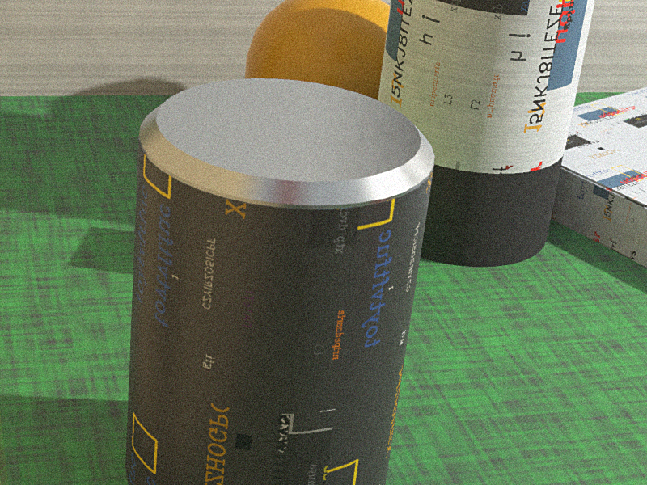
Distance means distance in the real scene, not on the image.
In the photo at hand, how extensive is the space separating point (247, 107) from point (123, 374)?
0.122 metres

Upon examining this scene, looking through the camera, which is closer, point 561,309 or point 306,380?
point 306,380

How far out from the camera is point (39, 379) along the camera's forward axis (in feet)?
1.343

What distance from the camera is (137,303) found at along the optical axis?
1.091ft

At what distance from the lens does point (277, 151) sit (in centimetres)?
31.0

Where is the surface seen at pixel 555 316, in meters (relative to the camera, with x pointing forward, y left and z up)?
(0.479, -0.085, -0.027)

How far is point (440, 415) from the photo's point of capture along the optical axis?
41.4 centimetres

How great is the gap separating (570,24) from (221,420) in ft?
0.739

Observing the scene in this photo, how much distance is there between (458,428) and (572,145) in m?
0.197

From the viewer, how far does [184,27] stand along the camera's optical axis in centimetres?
62.6

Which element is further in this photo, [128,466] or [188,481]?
[128,466]

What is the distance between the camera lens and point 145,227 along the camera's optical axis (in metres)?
0.319

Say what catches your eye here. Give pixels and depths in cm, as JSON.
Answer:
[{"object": "can", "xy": [272, 284], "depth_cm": 30.4}]

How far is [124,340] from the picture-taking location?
1.426 feet

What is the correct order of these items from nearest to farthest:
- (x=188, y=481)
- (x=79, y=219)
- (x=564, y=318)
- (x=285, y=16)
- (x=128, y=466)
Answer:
(x=188, y=481)
(x=128, y=466)
(x=564, y=318)
(x=79, y=219)
(x=285, y=16)

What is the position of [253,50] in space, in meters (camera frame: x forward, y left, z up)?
(0.564, 0.030, 0.083)

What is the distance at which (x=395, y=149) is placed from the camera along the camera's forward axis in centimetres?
31.9

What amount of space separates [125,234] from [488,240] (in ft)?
0.458
